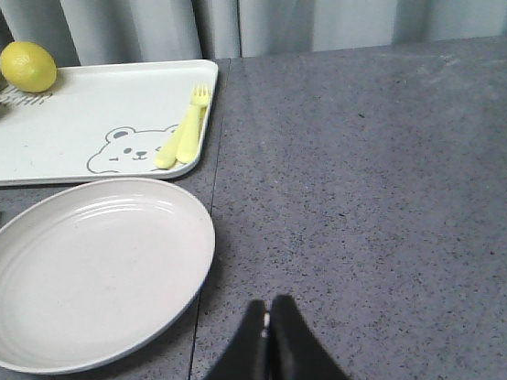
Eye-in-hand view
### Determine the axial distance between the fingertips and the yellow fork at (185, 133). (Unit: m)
0.415 m

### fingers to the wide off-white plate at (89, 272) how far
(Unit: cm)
30.9 cm

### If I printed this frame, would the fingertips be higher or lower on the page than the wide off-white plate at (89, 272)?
lower

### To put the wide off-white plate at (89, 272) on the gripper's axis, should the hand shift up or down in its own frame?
down

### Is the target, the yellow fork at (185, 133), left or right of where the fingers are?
left

